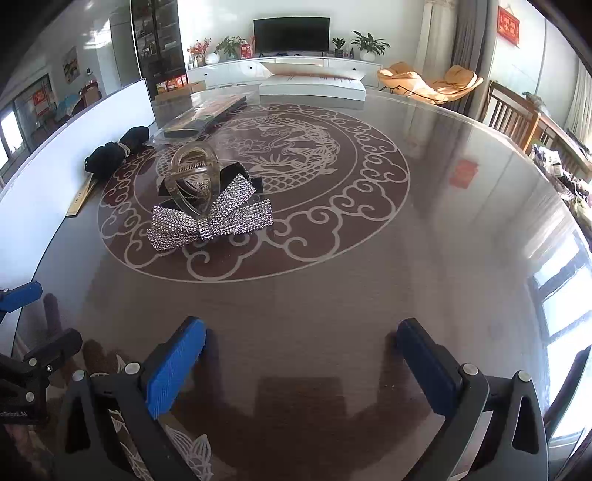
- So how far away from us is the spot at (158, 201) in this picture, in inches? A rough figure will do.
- 7 inches.
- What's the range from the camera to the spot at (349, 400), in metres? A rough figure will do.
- 0.10 metres.
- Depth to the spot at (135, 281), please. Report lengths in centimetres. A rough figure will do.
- 13 centimetres.
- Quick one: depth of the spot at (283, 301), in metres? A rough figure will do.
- 0.13 metres.
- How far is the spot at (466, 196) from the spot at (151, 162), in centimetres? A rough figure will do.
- 37 centimetres.
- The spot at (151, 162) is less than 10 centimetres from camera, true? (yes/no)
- No.
